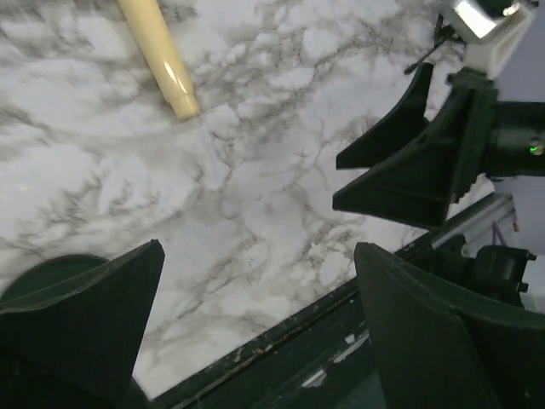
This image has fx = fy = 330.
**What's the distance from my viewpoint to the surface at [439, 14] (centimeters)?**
The depth is 57.8 cm.

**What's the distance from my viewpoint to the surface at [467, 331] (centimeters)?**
The depth is 6.6 cm.

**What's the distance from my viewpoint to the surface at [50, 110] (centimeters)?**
The depth is 29.5 cm.

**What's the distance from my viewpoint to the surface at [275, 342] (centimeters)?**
The depth is 42.0 cm.

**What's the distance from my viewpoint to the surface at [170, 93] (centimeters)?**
The depth is 32.9 cm.

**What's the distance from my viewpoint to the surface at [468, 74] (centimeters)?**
The depth is 22.2 cm.

